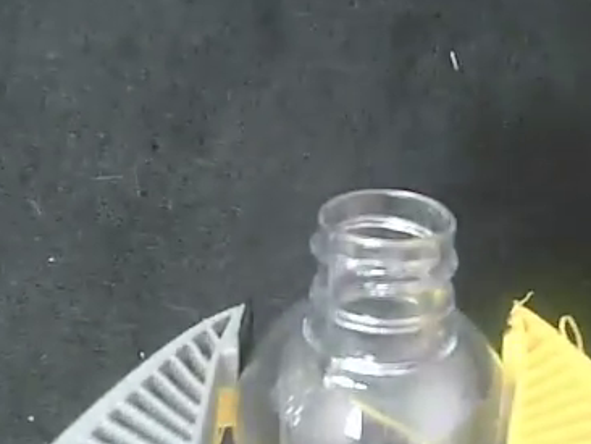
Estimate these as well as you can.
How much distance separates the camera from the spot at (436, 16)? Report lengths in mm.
I'd estimate 129 mm.

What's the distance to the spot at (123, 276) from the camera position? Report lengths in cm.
Roughly 15.8 cm from the viewpoint.

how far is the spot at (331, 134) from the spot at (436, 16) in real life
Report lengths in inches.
Roughly 1.1 in.

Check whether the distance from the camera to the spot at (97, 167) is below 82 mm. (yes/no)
no

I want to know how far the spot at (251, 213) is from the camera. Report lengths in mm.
Around 148 mm.

